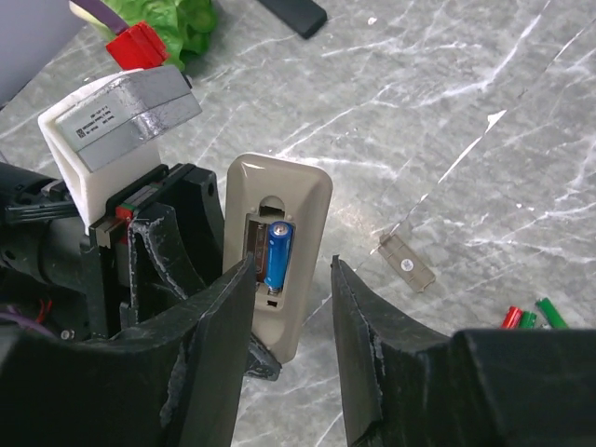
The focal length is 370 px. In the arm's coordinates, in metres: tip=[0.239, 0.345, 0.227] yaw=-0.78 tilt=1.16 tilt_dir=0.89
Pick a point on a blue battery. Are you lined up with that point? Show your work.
Blue battery: at (280, 230)
Going straight down, the gripper lands at: (312, 277)
Error right in the image ~ -0.009 m
Error up in the image ~ 0.019 m
Image right, in the arm's axes = (cos(yaw), sin(yaw)) = (cos(-0.78), sin(-0.78)) = (0.711, -0.703)
Image up, in the arm's axes = (-sin(yaw), cos(yaw)) = (0.703, 0.711)
Move = error right * image right + error up * image up = -0.009 * (0.711, -0.703) + 0.019 * (0.703, 0.711) = (0.007, 0.020) m
Target = tip + move = (0.239, 0.345) + (0.007, 0.020) = (0.246, 0.365) m
Distance to move = sqrt(0.007**2 + 0.020**2) = 0.021 m
Lined up (within 0.02 m)? 0.021 >= 0.02, so no
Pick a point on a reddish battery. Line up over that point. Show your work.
Reddish battery: at (514, 316)
Going straight down, the gripper lands at: (312, 277)
Error right in the image ~ 0.139 m
Error up in the image ~ -0.016 m
Image right, in the arm's axes = (cos(yaw), sin(yaw)) = (cos(-0.78), sin(-0.78)) = (0.711, -0.703)
Image up, in the arm's axes = (-sin(yaw), cos(yaw)) = (0.703, 0.711)
Move = error right * image right + error up * image up = 0.139 * (0.711, -0.703) + (-0.016) * (0.703, 0.711) = (0.088, -0.109) m
Target = tip + move = (0.239, 0.345) + (0.088, -0.109) = (0.327, 0.236) m
Distance to move = sqrt(0.088**2 + (-0.109)**2) = 0.140 m
Lined up before moving (within 0.02 m)? 0.140 >= 0.02, so no
